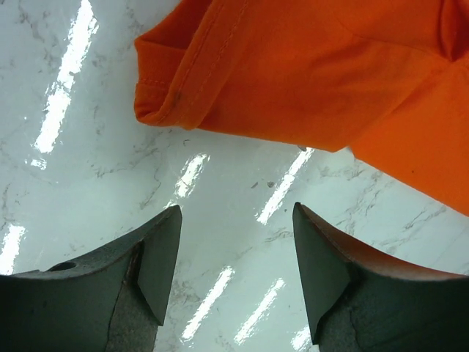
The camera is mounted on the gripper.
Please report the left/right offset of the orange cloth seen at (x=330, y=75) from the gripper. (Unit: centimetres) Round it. Right 5 centimetres.
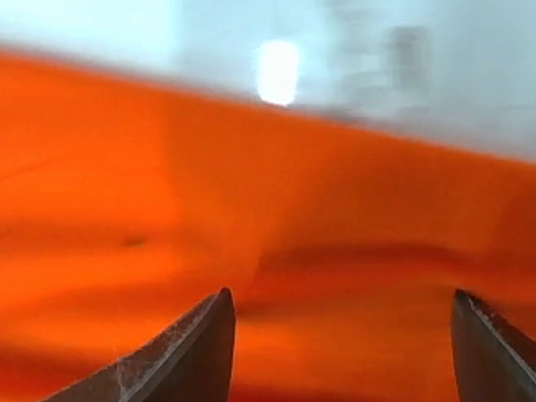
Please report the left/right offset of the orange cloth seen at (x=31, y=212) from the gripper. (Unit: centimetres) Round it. Left 8 centimetres.
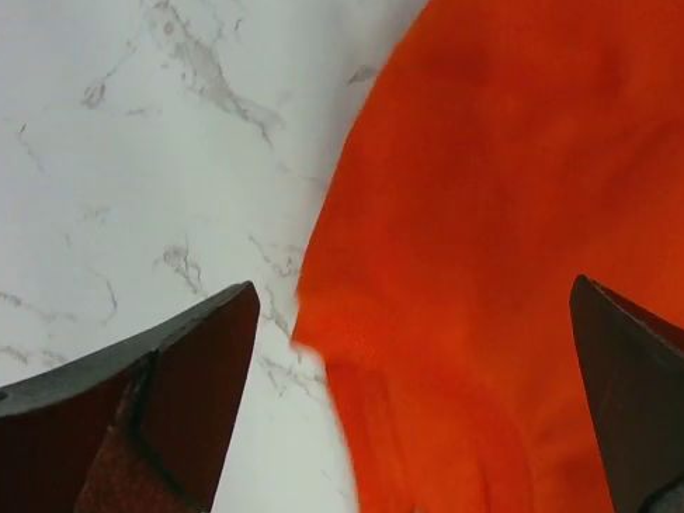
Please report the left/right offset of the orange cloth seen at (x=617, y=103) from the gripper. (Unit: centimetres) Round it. Right 7 centimetres.
